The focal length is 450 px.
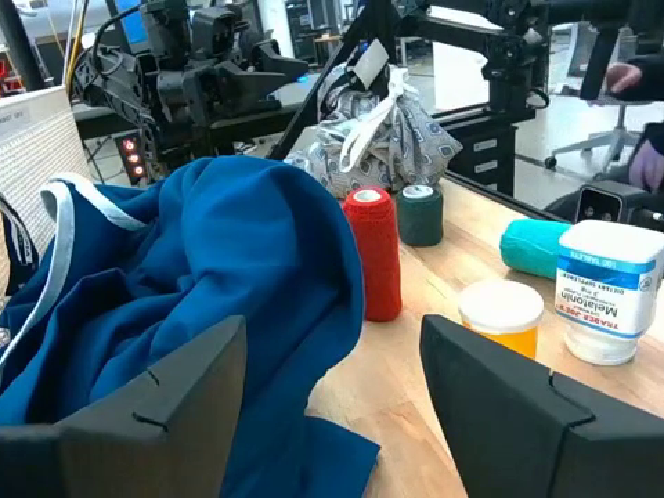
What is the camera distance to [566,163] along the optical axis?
3.035 m

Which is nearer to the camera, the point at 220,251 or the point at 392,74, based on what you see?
the point at 220,251

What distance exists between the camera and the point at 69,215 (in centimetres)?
20.2

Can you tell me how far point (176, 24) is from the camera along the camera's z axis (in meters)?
0.562

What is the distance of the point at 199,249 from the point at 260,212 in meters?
0.028

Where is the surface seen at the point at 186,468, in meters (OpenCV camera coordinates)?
(-0.021, 0.032, 0.063)

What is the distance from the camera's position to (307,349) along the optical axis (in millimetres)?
189

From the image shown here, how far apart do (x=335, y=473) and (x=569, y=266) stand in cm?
18.8

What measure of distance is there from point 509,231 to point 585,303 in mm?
117

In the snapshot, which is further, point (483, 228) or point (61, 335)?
point (483, 228)

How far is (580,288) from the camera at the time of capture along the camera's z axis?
11.32 inches

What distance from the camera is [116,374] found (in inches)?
5.91

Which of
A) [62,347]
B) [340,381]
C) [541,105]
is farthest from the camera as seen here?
[541,105]

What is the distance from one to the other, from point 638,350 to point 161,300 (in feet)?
0.978

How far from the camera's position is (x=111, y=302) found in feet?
0.638

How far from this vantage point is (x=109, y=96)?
0.716m

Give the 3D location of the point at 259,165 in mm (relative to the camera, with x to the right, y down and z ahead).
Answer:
(-31, -35, 185)
